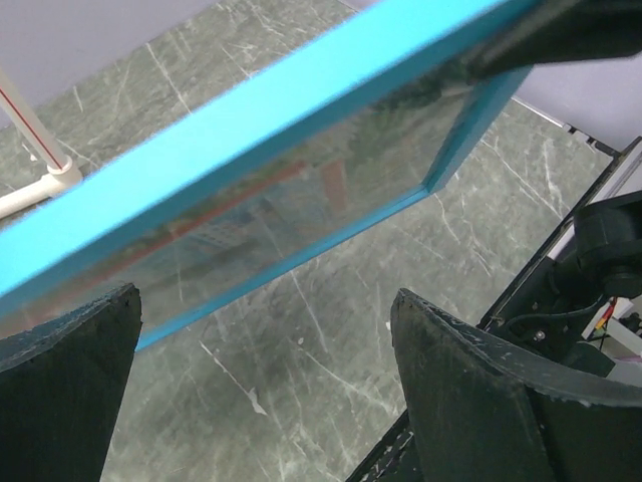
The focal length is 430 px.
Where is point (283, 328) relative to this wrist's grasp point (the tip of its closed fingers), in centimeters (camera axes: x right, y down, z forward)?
(-2.6, 8.5, 36.2)

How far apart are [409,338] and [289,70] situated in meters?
0.090

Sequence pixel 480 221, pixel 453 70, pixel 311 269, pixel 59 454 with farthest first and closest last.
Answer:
pixel 480 221 > pixel 311 269 > pixel 453 70 > pixel 59 454

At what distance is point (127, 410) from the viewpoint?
455mm

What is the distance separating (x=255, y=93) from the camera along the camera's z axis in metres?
0.138

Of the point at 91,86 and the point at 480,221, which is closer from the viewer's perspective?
the point at 480,221

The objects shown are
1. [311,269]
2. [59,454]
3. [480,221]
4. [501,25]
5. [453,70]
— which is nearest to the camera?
[59,454]

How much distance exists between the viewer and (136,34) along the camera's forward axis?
0.726 metres

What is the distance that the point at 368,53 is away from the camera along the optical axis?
13.6 cm

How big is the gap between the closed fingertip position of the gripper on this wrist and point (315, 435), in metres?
0.362

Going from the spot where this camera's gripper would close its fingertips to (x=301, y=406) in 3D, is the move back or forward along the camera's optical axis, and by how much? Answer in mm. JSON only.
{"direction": "forward", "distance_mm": 322}

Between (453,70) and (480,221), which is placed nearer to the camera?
(453,70)

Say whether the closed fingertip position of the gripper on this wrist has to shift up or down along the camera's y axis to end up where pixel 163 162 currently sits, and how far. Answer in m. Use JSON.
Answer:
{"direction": "up", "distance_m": 0.044}

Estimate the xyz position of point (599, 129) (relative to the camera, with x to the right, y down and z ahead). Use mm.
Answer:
(424, -171, 696)

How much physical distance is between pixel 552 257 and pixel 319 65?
53.5 centimetres

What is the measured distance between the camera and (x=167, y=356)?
486 millimetres

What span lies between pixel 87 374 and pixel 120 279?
10.0 centimetres

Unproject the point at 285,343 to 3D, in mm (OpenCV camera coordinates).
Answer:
(-42, 120, 503)

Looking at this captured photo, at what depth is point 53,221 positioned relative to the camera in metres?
0.138

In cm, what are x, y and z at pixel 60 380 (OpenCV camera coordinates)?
(-5.7, 3.0, 8.9)

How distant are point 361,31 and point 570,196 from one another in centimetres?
59.2

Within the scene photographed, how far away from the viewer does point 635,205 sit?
433 millimetres

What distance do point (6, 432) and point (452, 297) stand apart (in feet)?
1.703

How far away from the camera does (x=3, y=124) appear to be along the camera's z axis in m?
0.636

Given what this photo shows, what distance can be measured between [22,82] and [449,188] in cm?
66.1

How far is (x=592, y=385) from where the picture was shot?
0.075 m

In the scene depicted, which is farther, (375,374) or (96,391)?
(375,374)
